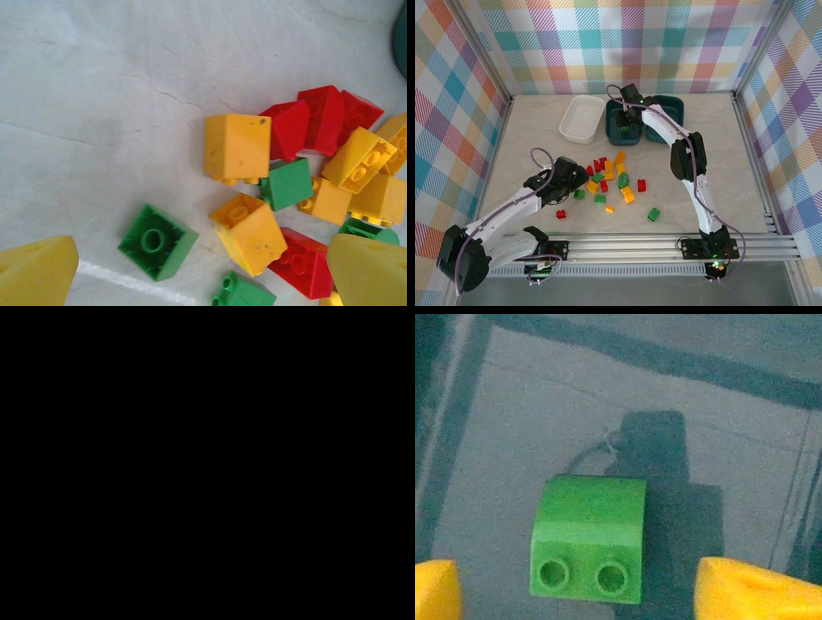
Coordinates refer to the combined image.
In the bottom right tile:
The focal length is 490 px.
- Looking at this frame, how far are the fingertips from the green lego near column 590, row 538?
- 41 mm
